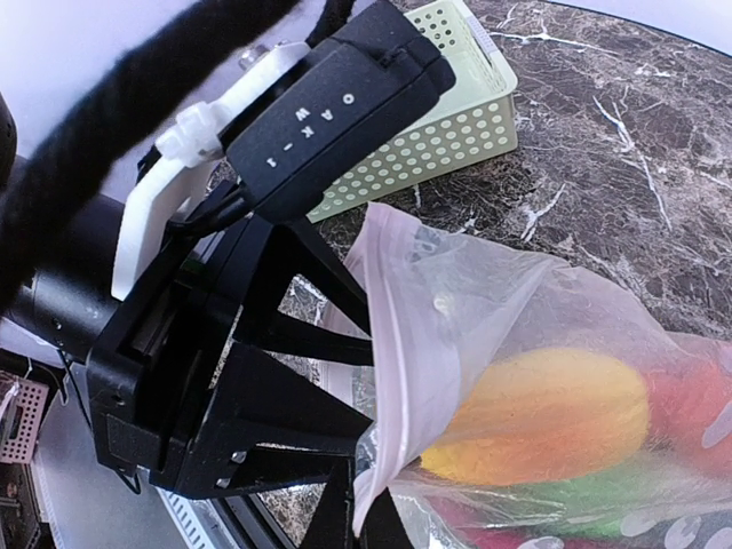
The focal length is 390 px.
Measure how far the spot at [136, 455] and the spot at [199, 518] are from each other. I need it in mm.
357 mm

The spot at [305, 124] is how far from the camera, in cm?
7.0 cm

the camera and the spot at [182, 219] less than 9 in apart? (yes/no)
yes

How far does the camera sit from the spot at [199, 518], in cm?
34.9 cm

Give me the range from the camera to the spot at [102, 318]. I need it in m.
0.096 m

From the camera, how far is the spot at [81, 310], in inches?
3.7 in

